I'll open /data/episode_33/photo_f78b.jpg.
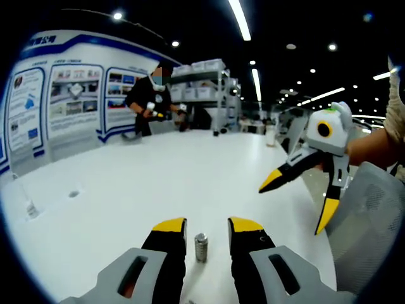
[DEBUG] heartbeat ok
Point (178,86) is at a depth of 2.6 metres.
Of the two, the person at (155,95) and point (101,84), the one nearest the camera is the person at (155,95).
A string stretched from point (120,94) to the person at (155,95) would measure 1.2 metres.
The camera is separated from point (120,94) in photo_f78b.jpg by 1.8 metres.
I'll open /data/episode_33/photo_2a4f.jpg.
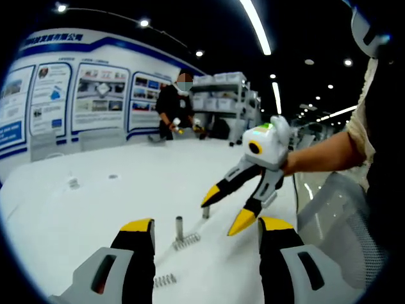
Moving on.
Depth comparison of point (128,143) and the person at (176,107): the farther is point (128,143).
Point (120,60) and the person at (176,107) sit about 1.5 metres from each other.
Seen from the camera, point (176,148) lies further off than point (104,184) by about 0.7 metres.
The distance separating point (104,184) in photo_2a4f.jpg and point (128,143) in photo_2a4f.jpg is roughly 2.0 metres.
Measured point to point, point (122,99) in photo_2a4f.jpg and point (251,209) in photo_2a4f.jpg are 2.4 metres apart.
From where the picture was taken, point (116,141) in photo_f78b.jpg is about 1.9 metres away.
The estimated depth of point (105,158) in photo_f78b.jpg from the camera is 0.5 metres.
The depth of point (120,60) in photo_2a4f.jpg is 1.6 metres.
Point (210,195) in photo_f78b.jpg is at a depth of 0.3 metres.
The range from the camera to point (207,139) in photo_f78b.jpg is 1.1 metres.
